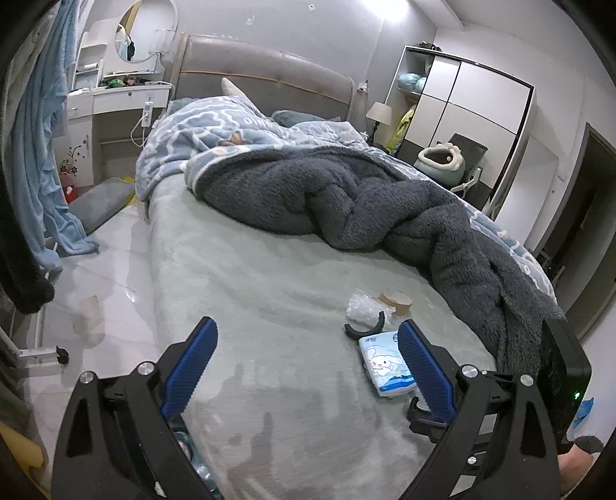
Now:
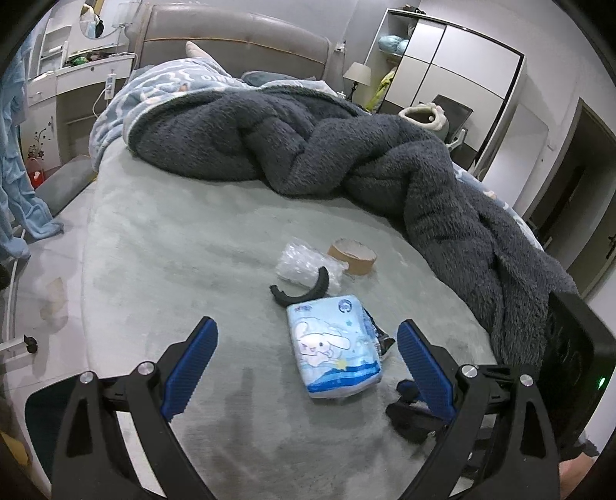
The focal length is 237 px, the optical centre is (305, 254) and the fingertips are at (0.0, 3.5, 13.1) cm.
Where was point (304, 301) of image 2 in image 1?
[370, 334]
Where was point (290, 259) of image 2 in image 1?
[358, 305]
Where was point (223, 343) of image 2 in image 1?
[316, 364]
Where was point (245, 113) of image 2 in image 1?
[312, 181]
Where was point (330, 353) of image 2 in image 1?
[391, 367]
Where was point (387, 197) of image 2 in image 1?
[418, 252]
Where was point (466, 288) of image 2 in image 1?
[478, 324]
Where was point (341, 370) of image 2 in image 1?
[399, 377]
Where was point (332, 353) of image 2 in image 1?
[392, 367]
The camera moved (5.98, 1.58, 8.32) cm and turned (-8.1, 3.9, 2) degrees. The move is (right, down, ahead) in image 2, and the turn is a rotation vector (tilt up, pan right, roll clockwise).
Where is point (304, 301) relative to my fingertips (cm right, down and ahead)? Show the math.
Same point in image 1: (370, 334)
Lens distortion: too large to triangulate
Estimated depth ≈ 18.2 cm
Right of the camera = (x - centre x) · depth / focal length = (304 - 305) · 18.2 / 237 = -0.1 cm
Down from the camera = (y - centre y) · depth / focal length = (301 - 254) · 18.2 / 237 = 3.6 cm
Offset = (right, down, depth) - fingertips = (-0.1, 3.6, 18.2) - (0.0, 3.5, 13.1) = (-0.1, 0.1, 5.1) cm
If I closed now, would that point be between the fingertips? no
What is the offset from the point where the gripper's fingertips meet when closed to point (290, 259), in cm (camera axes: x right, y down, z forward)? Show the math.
Same point in image 1: (358, 305)
Lens distortion: small
Corrected for the turn = (358, 305) rotated by (8.1, -3.9, -2) degrees = (342, 269)
Disparity in x = 342 - 290 = 52 px
Pixels from centre = 342 - 305 = 37 px
Depth = (focal length · move right - pixels from centre · move ahead) / disparity = (237 · 5.98 - 37 · 8.32) / 52 = (1417.26 - 307.84) / 52 = 1109.42 / 52 = 21.3 cm
Right of the camera = (x - centre x) · depth / focal length = (290 - 305) · 21.3 / 237 = -1.3 cm
Down from the camera = (y - centre y) · depth / focal length = (259 - 254) · 21.3 / 237 = 0.4 cm
Offset = (right, down, depth) - fingertips = (-1.3, 0.4, 21.3) - (0.0, 3.5, 13.1) = (-1.3, -3.1, 8.2) cm
If I closed now, would that point be between the fingertips? no
